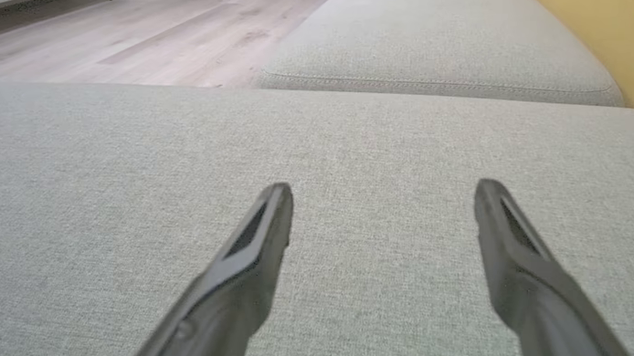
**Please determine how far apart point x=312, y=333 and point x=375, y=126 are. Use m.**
About 0.210 meters.

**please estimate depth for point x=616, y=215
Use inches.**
Maybe 10.3 inches.

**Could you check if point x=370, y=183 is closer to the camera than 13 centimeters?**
No.

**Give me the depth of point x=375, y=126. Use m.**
Approximately 0.379 meters.

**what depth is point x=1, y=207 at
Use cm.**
It's roughly 30.8 centimeters from the lens.

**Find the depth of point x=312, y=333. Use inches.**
Somewhere near 8.3 inches.

